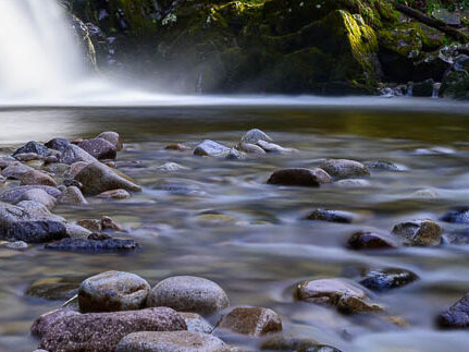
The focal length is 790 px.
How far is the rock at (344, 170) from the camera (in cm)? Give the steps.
Endpoints: (323, 170), (367, 167)
Physical size ≈ 26.5 cm
Apparent size = √((367 - 323)² + (170 - 167)²) = 44 px
Depth = focal length · physical size / apparent size = 790 · 26.5 / 44 = 475.8 cm
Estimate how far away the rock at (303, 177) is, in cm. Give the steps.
Endpoints: (267, 178), (332, 181)
Physical size ≈ 36.6 cm
Apparent size = √((332 - 267)² + (181 - 178)²) = 65 px
Depth = focal length · physical size / apparent size = 790 · 36.6 / 65 = 444.8 cm
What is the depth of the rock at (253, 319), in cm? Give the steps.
Endpoints: (217, 322), (282, 328)
Physical size ≈ 18.7 cm
Apparent size = √((282 - 217)² + (328 - 322)²) = 65 px
Depth = focal length · physical size / apparent size = 790 · 18.7 / 65 = 227.3 cm
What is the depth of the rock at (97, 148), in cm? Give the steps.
Endpoints: (86, 139), (114, 158)
Physical size ≈ 23.7 cm
Apparent size = √((114 - 86)² + (158 - 139)²) = 34 px
Depth = focal length · physical size / apparent size = 790 · 23.7 / 34 = 550.7 cm
